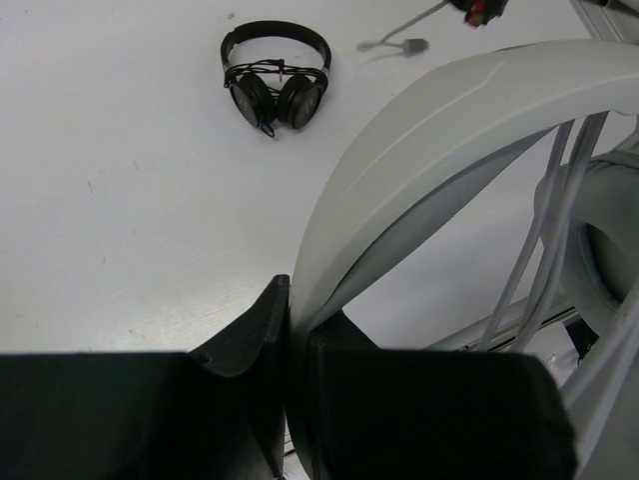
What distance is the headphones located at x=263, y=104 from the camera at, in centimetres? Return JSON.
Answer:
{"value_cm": 49.8}
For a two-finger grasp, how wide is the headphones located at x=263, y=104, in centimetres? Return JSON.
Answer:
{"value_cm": 13.5}
